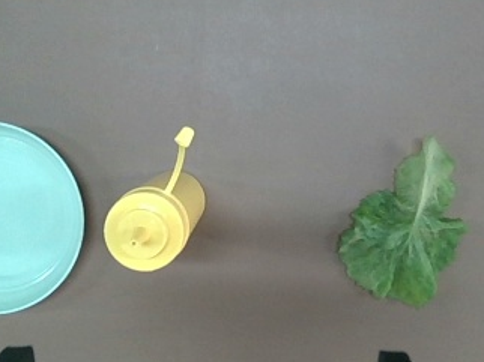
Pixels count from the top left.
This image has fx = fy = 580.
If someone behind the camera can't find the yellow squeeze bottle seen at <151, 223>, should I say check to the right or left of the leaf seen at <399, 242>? Left.
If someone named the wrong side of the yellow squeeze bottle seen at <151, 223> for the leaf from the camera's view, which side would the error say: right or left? Left.
